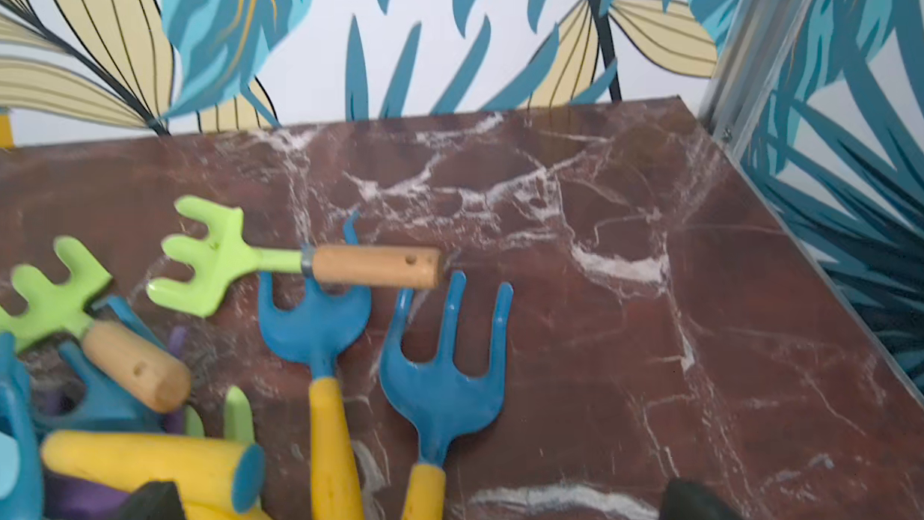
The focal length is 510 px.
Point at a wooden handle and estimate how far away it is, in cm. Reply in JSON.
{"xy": [343, 264], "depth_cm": 31.1}
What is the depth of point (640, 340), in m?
0.31
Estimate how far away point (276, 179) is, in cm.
43.0
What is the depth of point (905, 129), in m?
0.33
